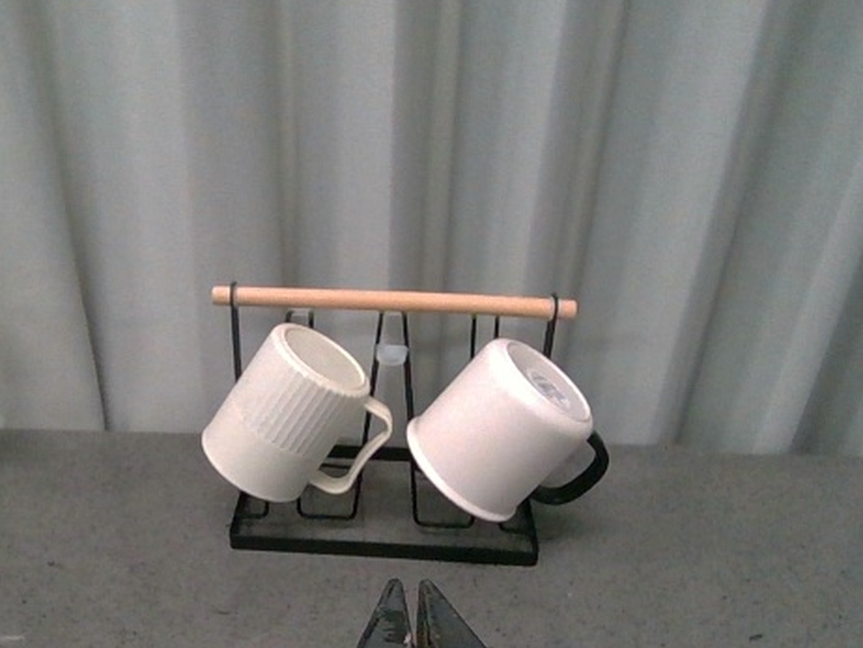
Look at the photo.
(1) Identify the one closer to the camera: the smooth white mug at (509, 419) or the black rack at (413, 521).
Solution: The smooth white mug
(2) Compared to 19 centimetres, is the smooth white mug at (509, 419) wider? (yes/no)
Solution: No
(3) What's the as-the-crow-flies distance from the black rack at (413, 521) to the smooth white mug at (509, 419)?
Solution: 15.1 centimetres
